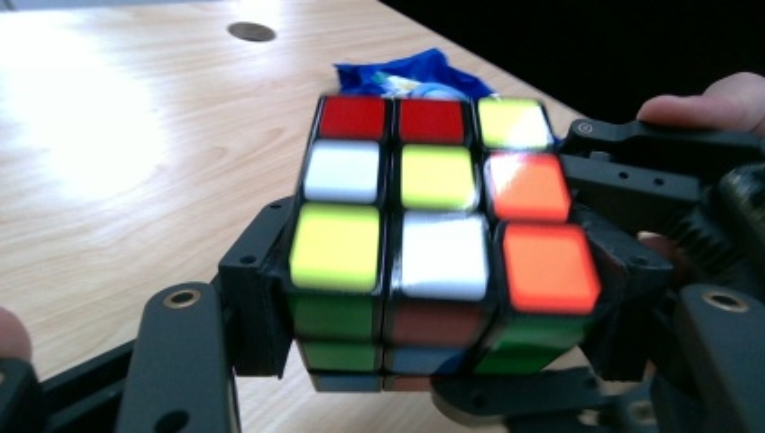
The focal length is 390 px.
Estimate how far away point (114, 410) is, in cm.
6.1
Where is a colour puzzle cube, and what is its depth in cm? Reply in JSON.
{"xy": [444, 284], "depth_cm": 6.5}
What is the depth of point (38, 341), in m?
0.162
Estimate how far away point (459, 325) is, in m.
0.070
